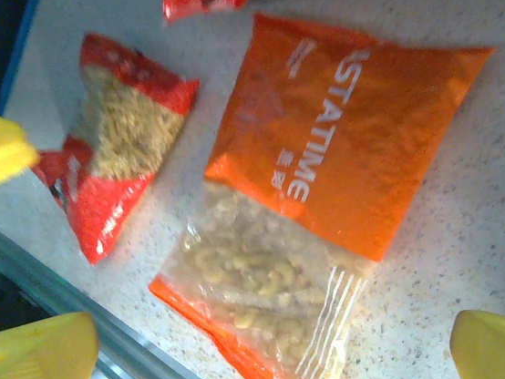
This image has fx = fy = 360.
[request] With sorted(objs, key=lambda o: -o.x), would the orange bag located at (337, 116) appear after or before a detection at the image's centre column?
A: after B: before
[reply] B
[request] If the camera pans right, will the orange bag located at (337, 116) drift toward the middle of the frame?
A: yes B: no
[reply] A
